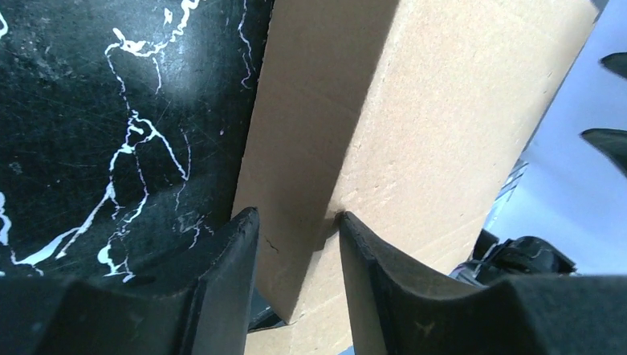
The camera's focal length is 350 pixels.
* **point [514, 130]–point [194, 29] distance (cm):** 25.5
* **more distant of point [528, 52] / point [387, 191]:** point [528, 52]
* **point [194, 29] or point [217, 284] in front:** point [217, 284]
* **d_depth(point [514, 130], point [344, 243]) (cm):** 14.9
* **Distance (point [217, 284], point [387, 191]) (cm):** 11.0
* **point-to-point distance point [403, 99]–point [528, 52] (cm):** 13.1
